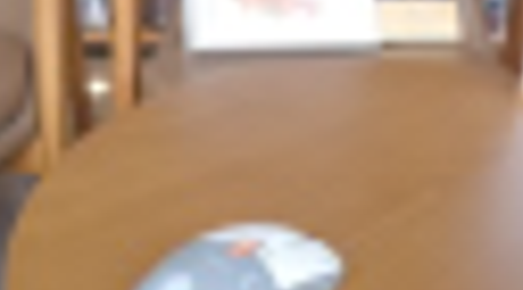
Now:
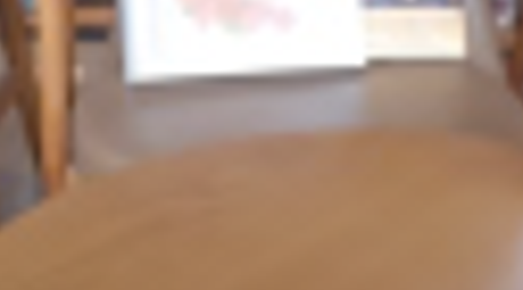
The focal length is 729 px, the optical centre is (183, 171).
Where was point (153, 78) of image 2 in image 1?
[209, 48]
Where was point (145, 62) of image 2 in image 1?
[202, 35]
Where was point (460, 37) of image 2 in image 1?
[454, 22]
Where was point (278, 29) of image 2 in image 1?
[307, 13]
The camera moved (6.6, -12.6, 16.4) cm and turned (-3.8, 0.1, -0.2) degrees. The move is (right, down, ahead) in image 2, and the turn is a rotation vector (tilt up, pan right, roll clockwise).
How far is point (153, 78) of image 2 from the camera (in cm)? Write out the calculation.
Match in image 1: (209, 48)
Lens distortion: small
With the camera's turn undone = (209, 48) rotated by (3.8, -0.1, 0.2) degrees = (209, -2)
Disparity in y = -2 - 78 = -80 px
Pixels from centre = -2 - 171 = -173 px
Depth = (focal length × move down - pixels from centre × move ahead) / disparity = (729 × (-12.6) - (-173) × 16.4) / (-80) = (-9185.4 - (-2837.2)) / (-80) = -6348.2 / (-80) = 79.4 cm
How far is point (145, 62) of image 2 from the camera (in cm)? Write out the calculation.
Match in image 1: (202, 35)
Lens distortion: small
With the camera's turn undone = (202, 35) rotated by (3.8, -0.1, 0.2) degrees = (202, -16)
Disparity in y = -16 - 62 = -78 px
Pixels from centre = -16 - 171 = -187 px
Depth = (focal length × move down - pixels from centre × move ahead) / disparity = (729 × (-12.6) - (-187) × 16.4) / (-78) = (-9185.4 - (-3066.8)) / (-78) = -6118.6 / (-78) = 78.4 cm
